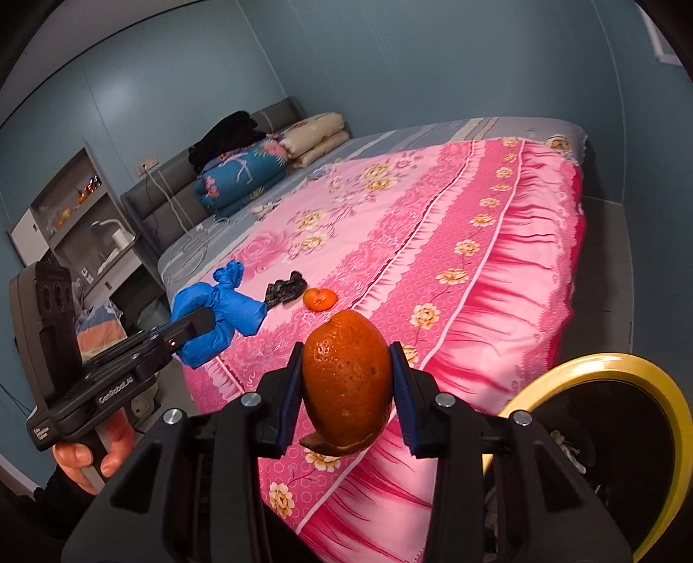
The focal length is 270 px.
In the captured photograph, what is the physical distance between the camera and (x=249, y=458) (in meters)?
0.054

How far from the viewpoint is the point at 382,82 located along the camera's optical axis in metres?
1.516

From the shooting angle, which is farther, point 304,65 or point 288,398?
point 304,65

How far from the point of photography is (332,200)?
0.964 m

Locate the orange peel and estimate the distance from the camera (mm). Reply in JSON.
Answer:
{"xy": [345, 381], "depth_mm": 93}

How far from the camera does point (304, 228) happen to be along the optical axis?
872 millimetres

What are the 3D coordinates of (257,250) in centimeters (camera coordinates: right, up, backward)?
(-31.3, 11.1, -90.0)

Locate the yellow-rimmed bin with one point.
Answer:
[607, 364]

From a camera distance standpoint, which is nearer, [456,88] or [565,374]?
[565,374]

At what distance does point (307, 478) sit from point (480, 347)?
27.8 cm

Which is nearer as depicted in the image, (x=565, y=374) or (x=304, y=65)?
(x=565, y=374)

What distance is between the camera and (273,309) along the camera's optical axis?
593 mm

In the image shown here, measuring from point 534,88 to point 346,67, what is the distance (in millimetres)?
1386

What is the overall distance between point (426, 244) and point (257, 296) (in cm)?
43.7

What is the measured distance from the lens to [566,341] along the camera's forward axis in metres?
0.304

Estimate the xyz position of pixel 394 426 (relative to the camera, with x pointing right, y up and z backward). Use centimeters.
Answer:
(5.8, -17.6, -28.7)

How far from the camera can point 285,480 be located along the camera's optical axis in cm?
26.7

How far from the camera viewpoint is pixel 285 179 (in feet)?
5.767

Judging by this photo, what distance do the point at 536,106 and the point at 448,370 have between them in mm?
1551
